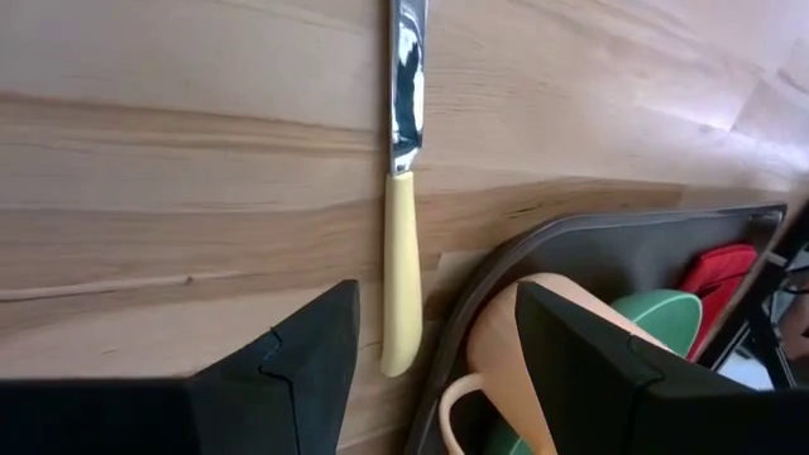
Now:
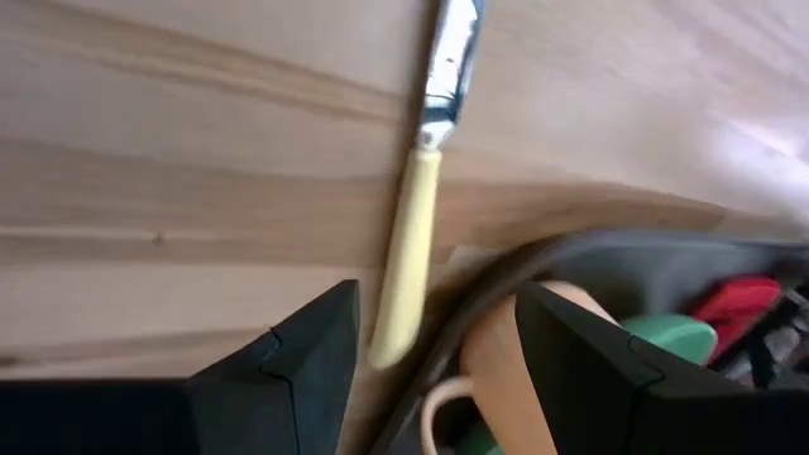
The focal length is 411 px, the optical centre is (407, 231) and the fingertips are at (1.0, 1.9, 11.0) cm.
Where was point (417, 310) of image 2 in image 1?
[418, 317]
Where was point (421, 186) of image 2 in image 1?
[401, 204]
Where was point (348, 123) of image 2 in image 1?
[333, 160]
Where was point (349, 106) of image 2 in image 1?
[332, 146]
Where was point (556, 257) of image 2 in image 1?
[535, 249]
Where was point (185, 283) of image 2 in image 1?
[213, 318]
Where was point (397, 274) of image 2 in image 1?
[394, 286]
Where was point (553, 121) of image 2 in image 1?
[504, 131]
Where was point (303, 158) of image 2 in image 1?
[300, 194]
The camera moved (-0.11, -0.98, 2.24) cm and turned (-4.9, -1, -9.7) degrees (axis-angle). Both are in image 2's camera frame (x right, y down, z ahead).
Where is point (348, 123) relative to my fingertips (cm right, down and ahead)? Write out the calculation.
Match in image 1: (333, 160)
Lens distortion: small
Corrected for the turn = (333, 160) rotated by (4.9, 1, 9.7) degrees = (355, 112)
Shift in y = 112 − 123 = -11 px
Pixels from centre = 112 − 231 = -119 px
Depth = (focal length × move down − pixels from centre × move ahead) / shift = (411 × (-0.98) − (-119) × 2.24) / (-11) = (-402.78 − (-266.56)) / (-11) = -136.22 / (-11) = 12.4 cm
Right of the camera = (x − centre x) × depth / focal length = (348 − 407) × 12.4 / 411 = -1.8 cm
Down from the camera = (y − centre y) × depth / focal length = (123 − 231) × 12.4 / 411 = -3.3 cm
Offset = (right, down, depth) − fingertips = (-1.8, -3.3, 12.4) − (1.0, 1.9, 11.0) = (-2.8, -5.2, 1.4) cm
If I closed now, would that point be between the fingertips? no
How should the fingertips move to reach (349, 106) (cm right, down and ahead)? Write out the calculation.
Match in image 1: (332, 146)
Lens distortion: small
Corrected for the turn = (332, 146) rotated by (4.9, 1, 9.7) degrees = (356, 98)
Shift in y = 98 − 106 = -8 px, too small to triangulate
Depth ≈ 11.6 cm
Right of the camera = (x − centre x) × depth / focal length = (349 − 407) × 11.6 / 411 = -1.6 cm
Down from the camera = (y − centre y) × depth / focal length = (106 − 231) × 11.6 / 411 = -3.5 cm
Offset = (right, down, depth) − fingertips = (-1.6, -3.5, 11.6) − (1.0, 1.9, 11.0) = (-2.6, -5.4, 0.6) cm
If I closed now, would that point be between the fingertips? no
